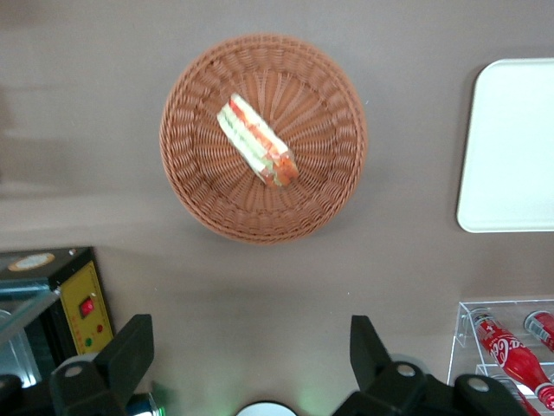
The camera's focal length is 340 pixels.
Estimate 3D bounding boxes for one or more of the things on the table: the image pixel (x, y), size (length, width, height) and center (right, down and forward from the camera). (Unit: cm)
1. white round object: [31, 262]; [5.4, 0.8, 8.0]; [-38.5, 8.0, 54.6] cm

